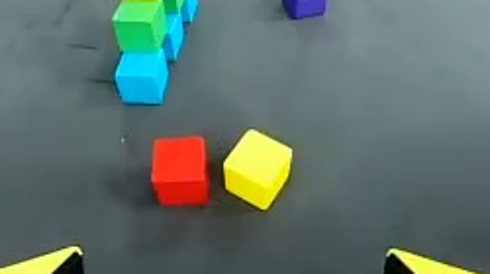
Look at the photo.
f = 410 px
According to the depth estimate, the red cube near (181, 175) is 9 inches from the camera.
